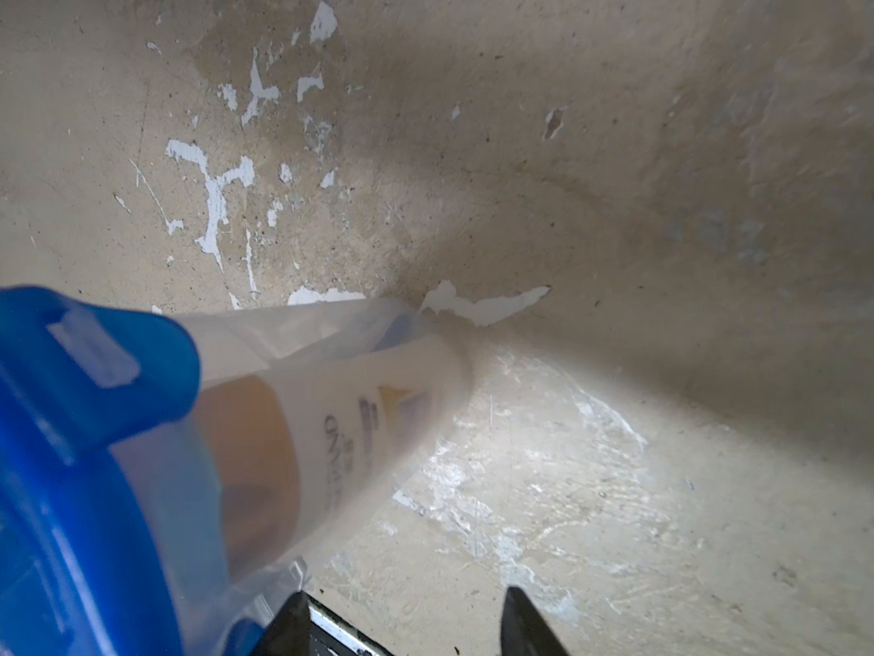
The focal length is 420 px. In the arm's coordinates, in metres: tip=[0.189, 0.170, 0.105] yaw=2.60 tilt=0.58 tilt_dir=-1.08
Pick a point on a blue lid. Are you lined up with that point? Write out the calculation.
Blue lid: pixel (27, 378)
Spot straight below the gripper: (517, 463)
Gap right in the picture ≈ -0.031 m
Gap up in the picture ≈ 0.056 m
Picture right, in the arm's axes = (cos(yaw), sin(yaw)) = (cos(2.60), sin(2.60)) = (-0.857, 0.516)
Picture up, in the arm's axes = (-sin(yaw), cos(yaw)) = (-0.516, -0.857)
Move = gap right × picture right + gap up × picture up = -0.031 × (-0.857, 0.516) + 0.056 × (-0.516, -0.857) = (-0.002, -0.064) m
Goal = tip + move = (0.189, 0.170) + (-0.002, -0.064) = (0.187, 0.106) m
Length of the move = √((-0.002)² + (-0.064)²) = 0.064 m
Lined up (within 0.02 m)? 0.064 ≥ 0.02, so no
